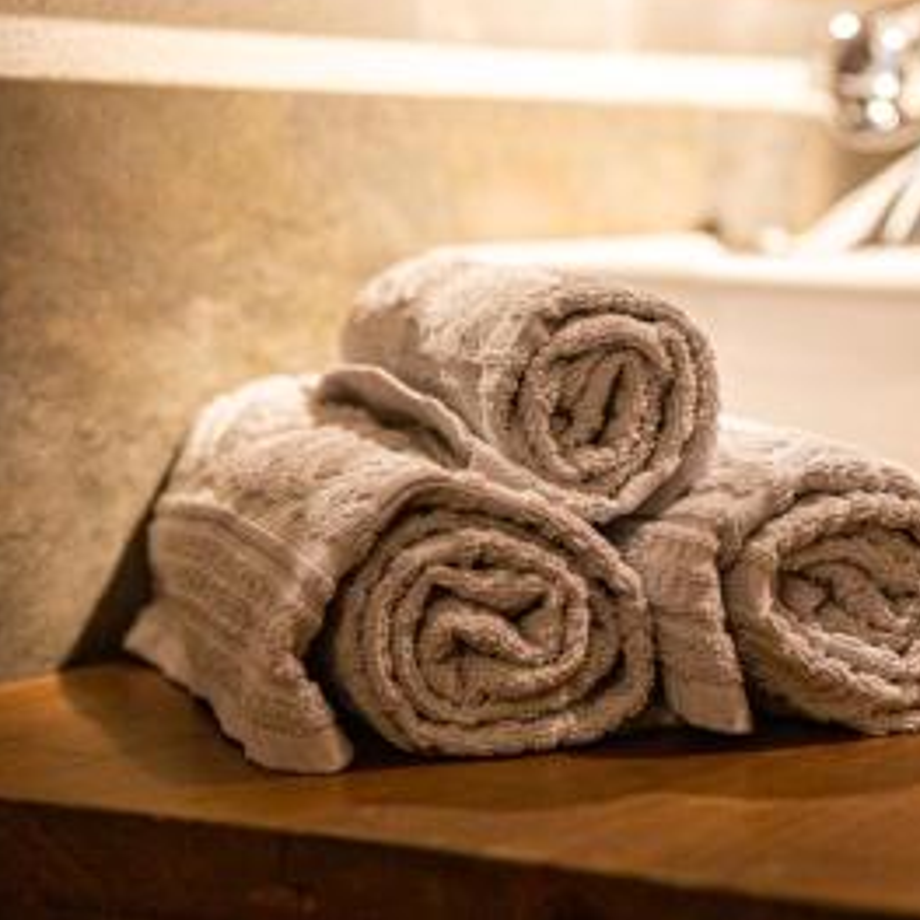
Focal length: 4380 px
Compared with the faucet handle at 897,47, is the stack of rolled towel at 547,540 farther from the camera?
No
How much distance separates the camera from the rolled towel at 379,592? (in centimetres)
150.4
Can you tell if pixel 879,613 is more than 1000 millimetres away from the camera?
Yes
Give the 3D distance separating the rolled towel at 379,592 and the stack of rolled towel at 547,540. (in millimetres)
67
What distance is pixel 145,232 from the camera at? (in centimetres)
170.1
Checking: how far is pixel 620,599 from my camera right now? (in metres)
1.540
